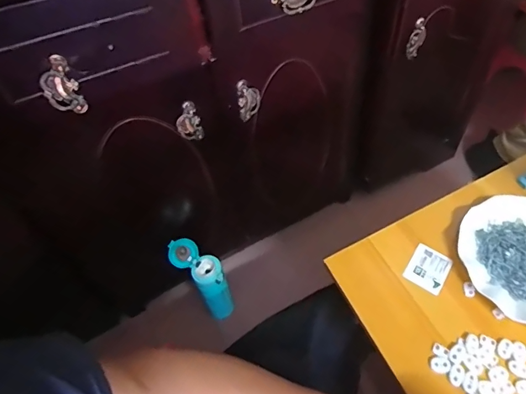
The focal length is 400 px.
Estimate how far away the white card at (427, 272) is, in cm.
54.8
